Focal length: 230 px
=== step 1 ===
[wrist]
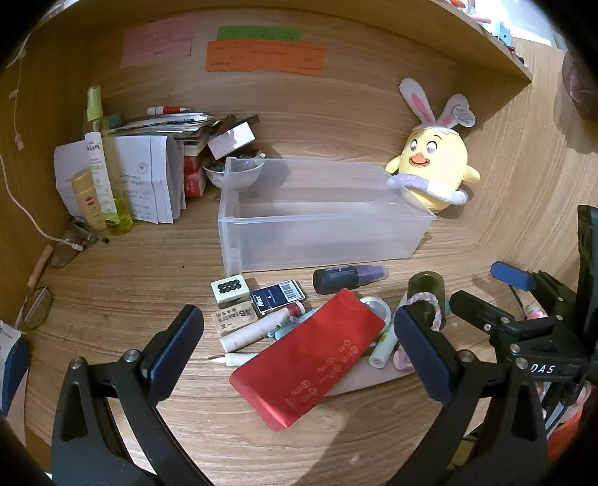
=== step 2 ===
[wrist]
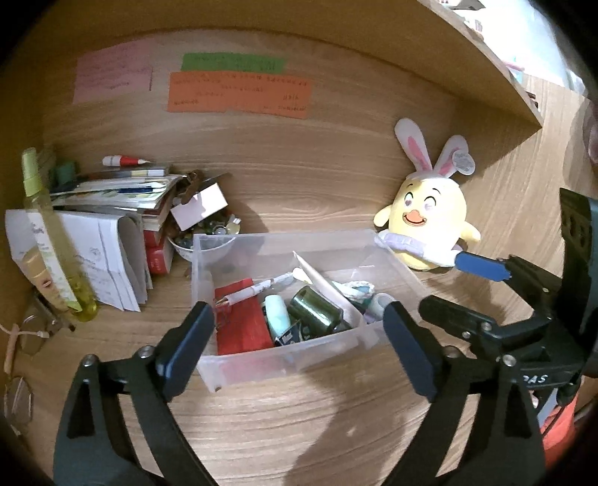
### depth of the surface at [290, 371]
8.1 inches

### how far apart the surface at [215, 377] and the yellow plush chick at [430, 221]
14.4 inches

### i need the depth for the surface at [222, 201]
11.2 inches

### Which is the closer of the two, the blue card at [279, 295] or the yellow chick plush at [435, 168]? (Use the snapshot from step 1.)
The blue card

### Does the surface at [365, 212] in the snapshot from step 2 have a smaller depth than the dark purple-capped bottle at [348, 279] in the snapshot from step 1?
No

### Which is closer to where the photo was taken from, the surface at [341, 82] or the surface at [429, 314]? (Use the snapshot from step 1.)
The surface at [429, 314]

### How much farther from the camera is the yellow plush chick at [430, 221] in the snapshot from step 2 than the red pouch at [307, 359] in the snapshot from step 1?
7.1 inches

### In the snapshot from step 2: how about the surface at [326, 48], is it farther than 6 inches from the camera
Yes

